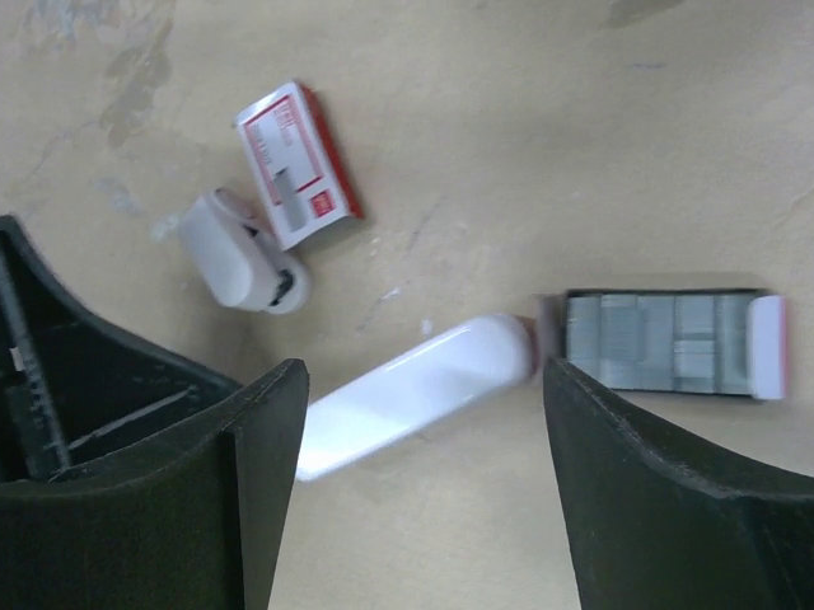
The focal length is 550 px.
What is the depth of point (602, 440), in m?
0.100
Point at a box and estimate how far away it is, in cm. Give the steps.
Position in the image: (305, 189)
Edge pixels: (256, 178), (333, 148)
Span in the image = sqrt((333 - 256)^2 + (178 - 148)^2) = 83 px
Real span ≈ 3.8 cm
Depth = focal length * real span / span in the image = 550 * 3.8 / 83 = 25.2 cm
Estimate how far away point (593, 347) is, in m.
0.207
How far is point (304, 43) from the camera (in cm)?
25.9
